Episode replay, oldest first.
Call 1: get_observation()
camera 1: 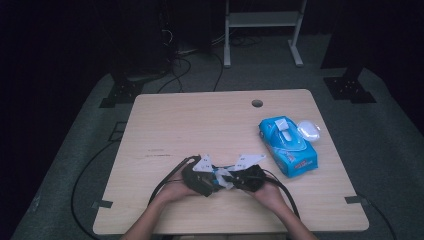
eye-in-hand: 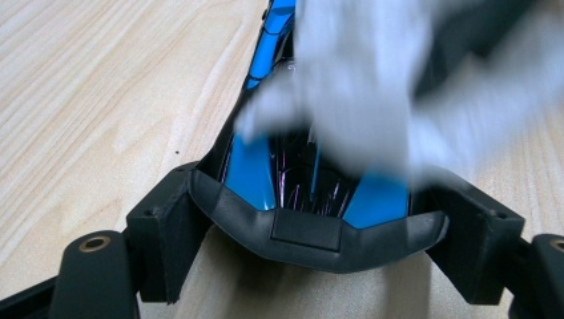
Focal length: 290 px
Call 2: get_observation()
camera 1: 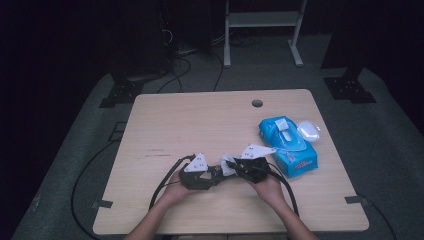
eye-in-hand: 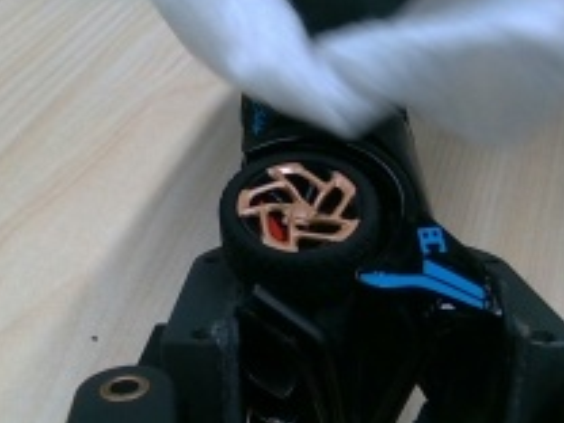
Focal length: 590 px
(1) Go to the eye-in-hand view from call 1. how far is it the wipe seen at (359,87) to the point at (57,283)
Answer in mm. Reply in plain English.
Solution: roughly 68 millimetres
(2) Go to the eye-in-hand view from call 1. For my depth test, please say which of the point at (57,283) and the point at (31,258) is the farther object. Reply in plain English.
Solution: Looks like the point at (31,258).
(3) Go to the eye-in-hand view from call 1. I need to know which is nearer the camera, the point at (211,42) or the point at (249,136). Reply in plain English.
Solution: That's the point at (249,136).
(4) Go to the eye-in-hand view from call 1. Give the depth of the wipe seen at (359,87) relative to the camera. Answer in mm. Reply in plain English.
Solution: It's about 60 millimetres away.
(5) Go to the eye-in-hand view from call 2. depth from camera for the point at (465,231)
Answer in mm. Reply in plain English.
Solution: 162 millimetres.
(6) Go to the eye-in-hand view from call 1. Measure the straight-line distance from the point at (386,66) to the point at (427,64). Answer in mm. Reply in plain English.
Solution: The distance is about 16 millimetres.
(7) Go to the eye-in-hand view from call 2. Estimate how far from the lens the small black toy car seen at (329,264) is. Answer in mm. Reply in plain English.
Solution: 78 millimetres, roughly.
